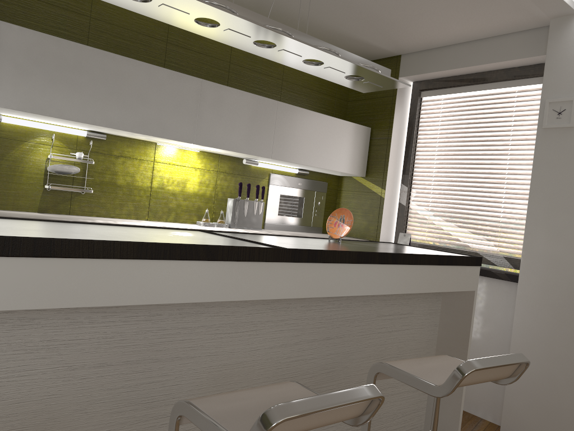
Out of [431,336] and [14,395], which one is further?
[431,336]

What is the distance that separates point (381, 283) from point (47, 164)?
212 cm

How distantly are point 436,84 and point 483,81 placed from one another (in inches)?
16.1

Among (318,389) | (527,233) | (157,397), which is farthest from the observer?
(527,233)

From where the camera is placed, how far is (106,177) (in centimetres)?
325

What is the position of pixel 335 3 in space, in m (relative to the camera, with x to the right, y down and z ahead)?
(0.32, -1.40, 3.30)

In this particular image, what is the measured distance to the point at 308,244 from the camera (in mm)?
2322

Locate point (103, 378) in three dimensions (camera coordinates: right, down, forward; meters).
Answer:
(-0.63, 0.56, 1.70)

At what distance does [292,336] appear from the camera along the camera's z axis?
224 centimetres

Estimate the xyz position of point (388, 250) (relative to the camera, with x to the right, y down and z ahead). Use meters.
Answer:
(0.53, 0.18, 2.58)

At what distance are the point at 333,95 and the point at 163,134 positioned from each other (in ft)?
6.27

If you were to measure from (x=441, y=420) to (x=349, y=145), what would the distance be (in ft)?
7.34

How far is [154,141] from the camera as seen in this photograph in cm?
336

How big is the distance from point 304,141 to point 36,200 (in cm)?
194

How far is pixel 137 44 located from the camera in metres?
3.31

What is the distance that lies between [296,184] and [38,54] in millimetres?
2237

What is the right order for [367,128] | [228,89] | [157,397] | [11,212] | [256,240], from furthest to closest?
[367,128], [228,89], [11,212], [256,240], [157,397]

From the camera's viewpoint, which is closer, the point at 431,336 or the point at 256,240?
the point at 256,240

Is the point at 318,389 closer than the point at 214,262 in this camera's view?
No

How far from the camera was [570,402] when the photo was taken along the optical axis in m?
2.91

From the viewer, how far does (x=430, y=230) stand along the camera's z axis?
4078mm

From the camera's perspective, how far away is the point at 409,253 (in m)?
2.50

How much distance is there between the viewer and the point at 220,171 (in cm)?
380
